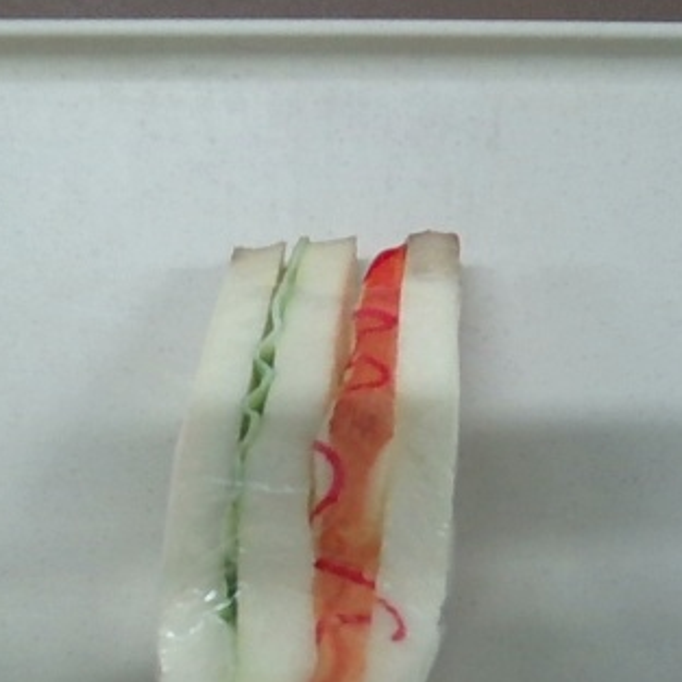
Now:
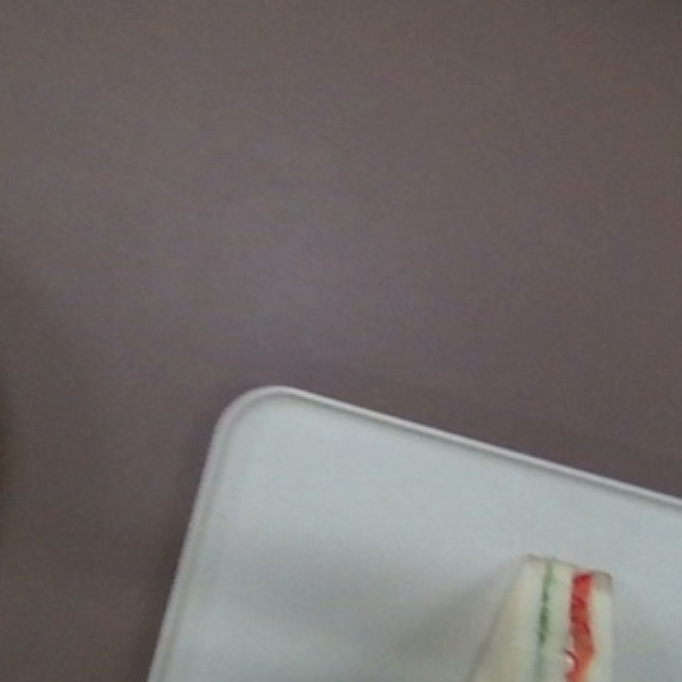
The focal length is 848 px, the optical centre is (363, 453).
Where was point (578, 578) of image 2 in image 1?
[369, 266]
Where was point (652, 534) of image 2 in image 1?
[525, 133]
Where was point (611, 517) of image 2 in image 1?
[421, 119]
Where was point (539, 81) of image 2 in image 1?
out of view
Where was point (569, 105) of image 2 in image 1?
out of view
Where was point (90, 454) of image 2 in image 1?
out of view
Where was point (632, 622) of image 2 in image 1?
[535, 341]
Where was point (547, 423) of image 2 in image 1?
out of view
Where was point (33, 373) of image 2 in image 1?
out of view
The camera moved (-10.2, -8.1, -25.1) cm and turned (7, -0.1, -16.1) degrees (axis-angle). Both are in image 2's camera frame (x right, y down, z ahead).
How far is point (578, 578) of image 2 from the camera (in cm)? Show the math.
Match in image 1: (369, 266)
Lens distortion: small
With the camera's turn undone = (369, 266) rotated by (-7, 0.1, 16.1) degrees = (407, 380)
Parallax in y = 380 - 578 = -198 px
Pixels from centre = 380 - 453 = -73 px
Depth = (focal length · move down - pixels from centre · move ahead) / parallax = (848 · (-8.1) - (-73) · (-25.1)) / (-198) = (-6868.8 - 1832.3) / (-198) = -8701.1 / (-198) = 43.9 cm
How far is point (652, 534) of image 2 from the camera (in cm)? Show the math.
Match in image 1: (525, 133)
Lens distortion: small
With the camera's turn undone = (525, 133) rotated by (-7, 0.1, 16.1) degrees = (587, 300)
Parallax in y = 300 - 534 = -234 px
Pixels from centre = 300 - 453 = -153 px
Depth = (focal length · move down - pixels from centre · move ahead) / parallax = (848 · (-8.1) - (-153) · (-25.1)) / (-234) = (-6868.8 - 3840.3) / (-234) = -10709.1 / (-234) = 45.8 cm
